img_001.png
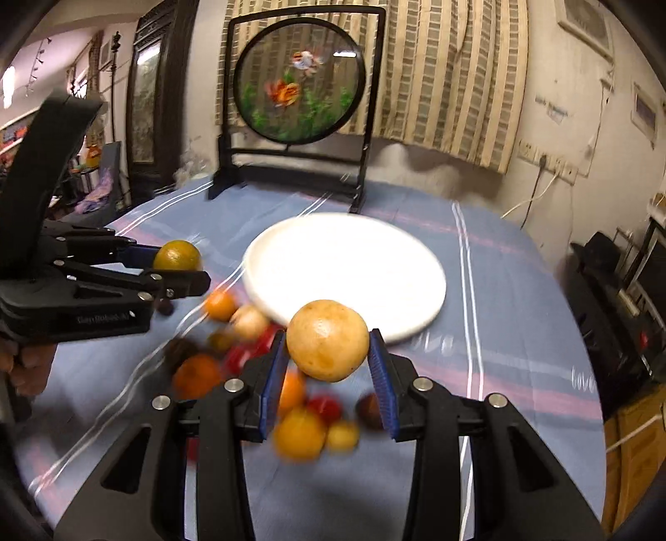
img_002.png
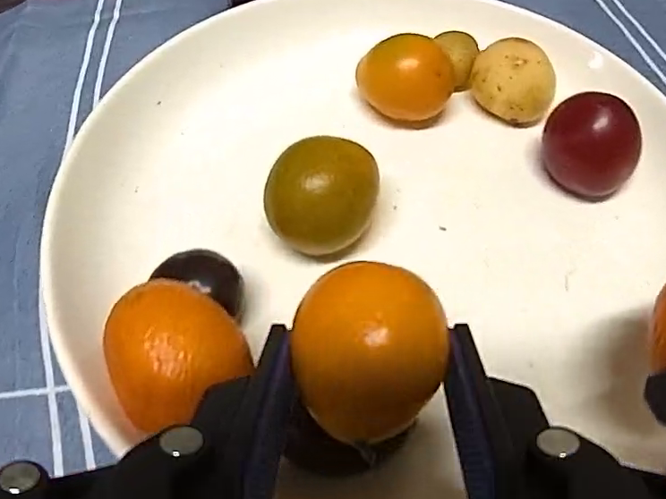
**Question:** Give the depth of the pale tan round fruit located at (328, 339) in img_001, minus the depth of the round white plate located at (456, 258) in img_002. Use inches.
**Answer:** -3.8 in.

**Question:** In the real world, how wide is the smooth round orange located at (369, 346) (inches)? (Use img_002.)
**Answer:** Roughly 1.2 in.

